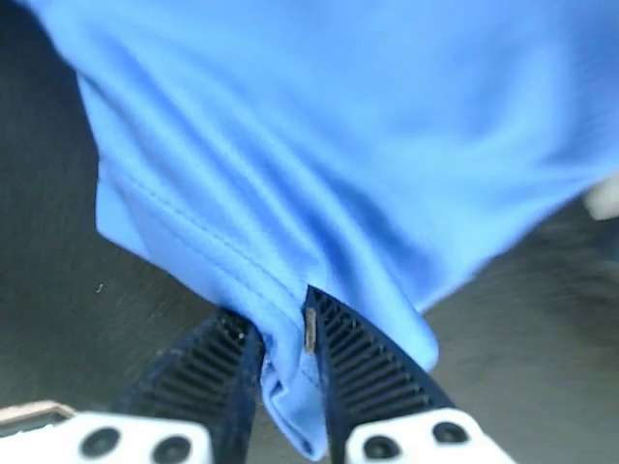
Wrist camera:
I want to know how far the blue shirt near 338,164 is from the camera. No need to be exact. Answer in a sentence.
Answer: That's 15 centimeters.
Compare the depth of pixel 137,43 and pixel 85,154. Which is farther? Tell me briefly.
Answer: Farther: pixel 85,154
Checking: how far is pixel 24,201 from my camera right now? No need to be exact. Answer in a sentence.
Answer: It's roughly 16 centimeters from the lens.
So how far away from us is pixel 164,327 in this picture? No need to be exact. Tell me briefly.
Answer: 19 centimeters or so.
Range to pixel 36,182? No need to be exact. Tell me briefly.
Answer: Close to 16 centimeters.
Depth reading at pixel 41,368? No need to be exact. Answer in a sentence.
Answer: It's roughly 19 centimeters from the lens.
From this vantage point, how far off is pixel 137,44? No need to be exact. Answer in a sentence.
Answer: That's 13 centimeters.
